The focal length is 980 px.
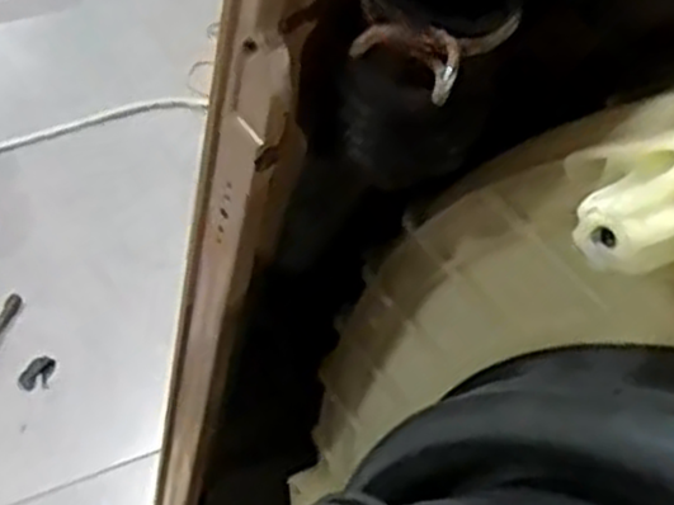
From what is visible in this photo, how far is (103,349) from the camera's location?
3.136 ft

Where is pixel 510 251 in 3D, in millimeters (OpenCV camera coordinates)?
(58, -1, 355)

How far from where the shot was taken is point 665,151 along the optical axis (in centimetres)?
27.6

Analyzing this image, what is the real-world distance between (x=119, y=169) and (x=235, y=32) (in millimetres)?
779

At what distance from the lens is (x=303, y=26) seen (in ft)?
1.077

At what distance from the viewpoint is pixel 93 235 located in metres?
1.007

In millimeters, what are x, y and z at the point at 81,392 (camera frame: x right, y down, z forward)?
(-248, 138, 939)

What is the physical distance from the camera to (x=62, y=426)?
0.918 metres

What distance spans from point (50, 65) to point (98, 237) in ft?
1.365

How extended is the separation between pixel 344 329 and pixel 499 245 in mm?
114

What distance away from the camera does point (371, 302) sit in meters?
0.430

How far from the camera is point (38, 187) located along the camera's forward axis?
3.453ft

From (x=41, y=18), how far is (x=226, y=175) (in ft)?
3.430

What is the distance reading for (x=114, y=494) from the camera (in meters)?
0.891

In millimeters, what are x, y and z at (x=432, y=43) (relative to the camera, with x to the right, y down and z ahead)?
(25, -57, 274)

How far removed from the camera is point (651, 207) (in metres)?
0.269
